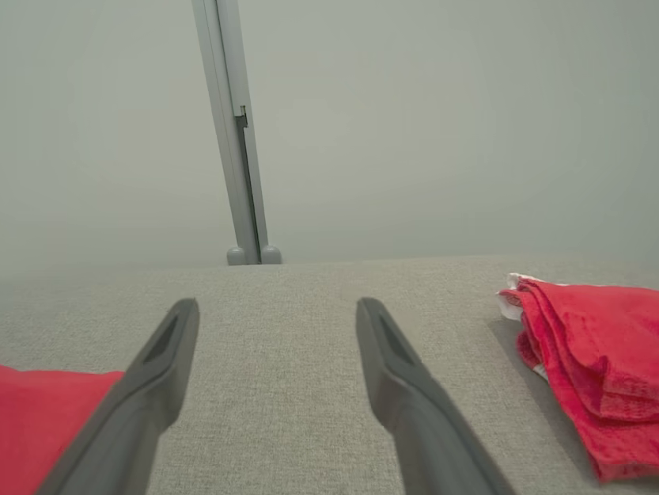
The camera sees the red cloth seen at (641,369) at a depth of 219 mm.
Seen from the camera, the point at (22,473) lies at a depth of 178 mm.
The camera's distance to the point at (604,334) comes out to 253 mm.
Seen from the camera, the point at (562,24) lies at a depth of 619 mm.
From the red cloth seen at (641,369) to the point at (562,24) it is 578 mm.
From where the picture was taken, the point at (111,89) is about 649 mm away.
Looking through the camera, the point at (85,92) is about 648 mm away.
